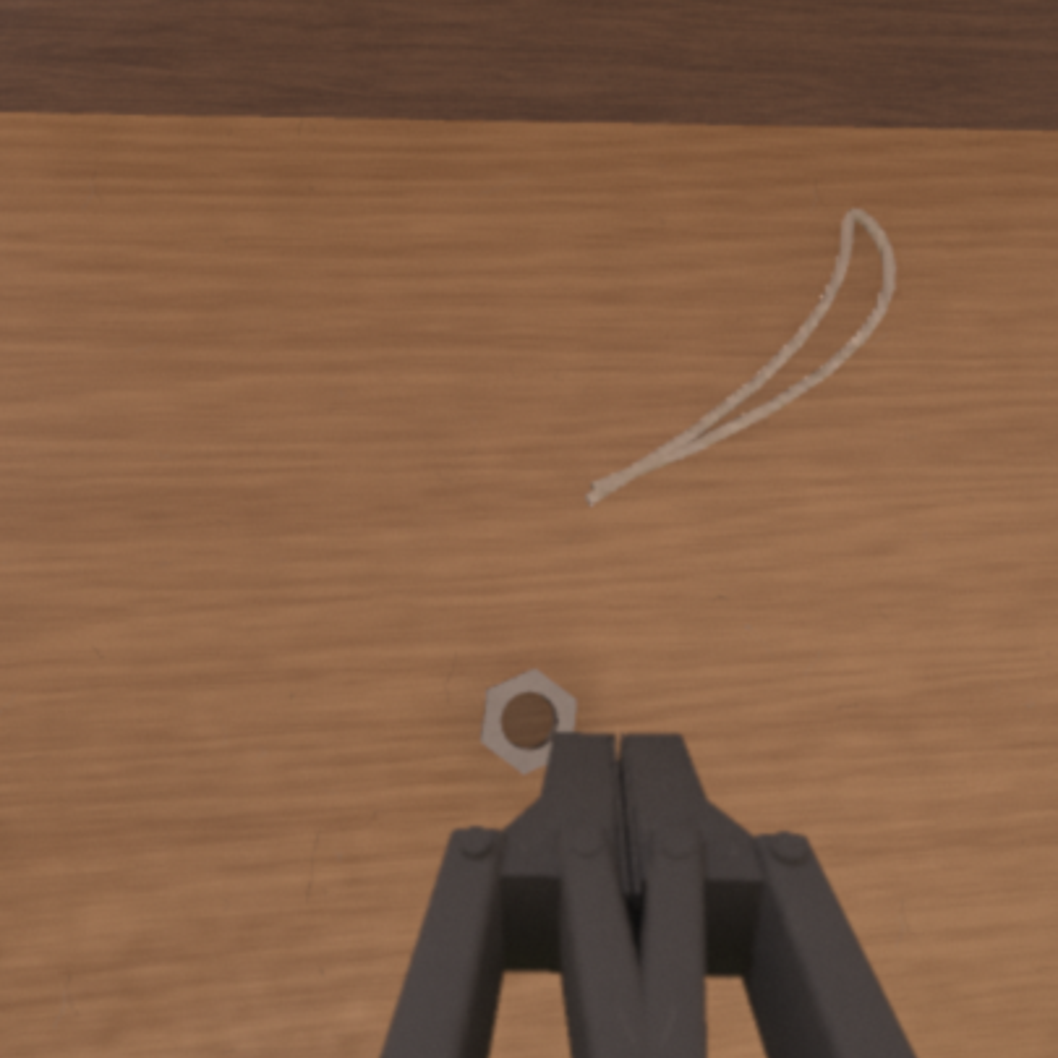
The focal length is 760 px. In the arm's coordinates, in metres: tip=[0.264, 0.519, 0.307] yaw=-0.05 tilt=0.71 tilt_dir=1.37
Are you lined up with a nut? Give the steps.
Nut: pixel (502, 696)
Where the gripper would land, going straight down: (518, 718)
Gap right in the picture ≈ -0.009 m
Gap up in the picture ≈ 0.011 m
Picture right, in the arm's axes = (cos(yaw), sin(yaw)) = (cos(-0.05), sin(-0.05)) = (0.999, -0.050)
Picture up, in the arm's axes = (-sin(yaw), cos(yaw)) = (0.050, 0.999)
Move = gap right * picture right + gap up * picture up = -0.009 * (0.999, -0.050) + 0.011 * (0.050, 0.999) = (-0.008, 0.011) m
Goal = tip + move = (0.264, 0.519) + (-0.008, 0.011) = (0.256, 0.530) m
Length of the move = sqrt((-0.008)^2 + 0.011^2) = 0.014 m
Lined up (within 0.02 m)? 0.014 < 0.02, so yes
